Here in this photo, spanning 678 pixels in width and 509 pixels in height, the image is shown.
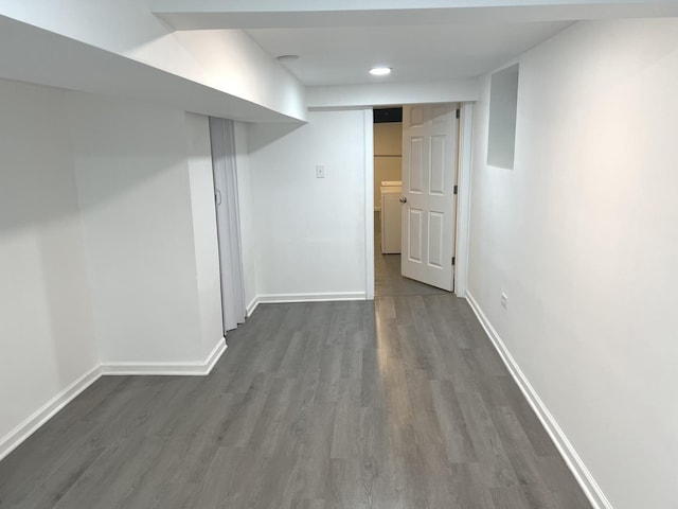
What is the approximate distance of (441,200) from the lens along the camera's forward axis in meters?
5.16

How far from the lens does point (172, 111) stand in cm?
310

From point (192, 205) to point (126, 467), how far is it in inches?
61.6

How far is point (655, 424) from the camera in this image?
1.75 m

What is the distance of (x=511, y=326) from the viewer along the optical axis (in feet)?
11.6

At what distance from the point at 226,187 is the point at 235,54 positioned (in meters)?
1.96

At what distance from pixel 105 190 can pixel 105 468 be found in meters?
1.67

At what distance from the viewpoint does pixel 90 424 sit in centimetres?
289

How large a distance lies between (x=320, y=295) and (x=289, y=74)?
2.30 meters

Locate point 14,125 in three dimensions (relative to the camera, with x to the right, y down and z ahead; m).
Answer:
(-1.72, -0.68, 2.67)

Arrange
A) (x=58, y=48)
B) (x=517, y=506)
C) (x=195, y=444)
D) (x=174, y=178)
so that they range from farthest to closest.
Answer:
1. (x=174, y=178)
2. (x=195, y=444)
3. (x=517, y=506)
4. (x=58, y=48)

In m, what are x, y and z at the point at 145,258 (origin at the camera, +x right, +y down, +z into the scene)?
(-1.28, 0.02, 3.32)

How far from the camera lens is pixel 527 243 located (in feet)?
10.4

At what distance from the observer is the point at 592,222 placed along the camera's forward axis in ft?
7.33

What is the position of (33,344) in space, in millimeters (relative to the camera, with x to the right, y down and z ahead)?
(-1718, 503, 2828)

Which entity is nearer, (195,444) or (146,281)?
(195,444)

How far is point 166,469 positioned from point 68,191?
1798mm

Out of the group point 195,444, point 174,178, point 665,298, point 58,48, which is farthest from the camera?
point 174,178

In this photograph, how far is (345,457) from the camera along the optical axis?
101 inches

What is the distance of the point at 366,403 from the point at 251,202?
2.52 meters

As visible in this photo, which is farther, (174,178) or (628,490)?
(174,178)

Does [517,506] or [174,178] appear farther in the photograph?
[174,178]

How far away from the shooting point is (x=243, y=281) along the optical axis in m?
4.54
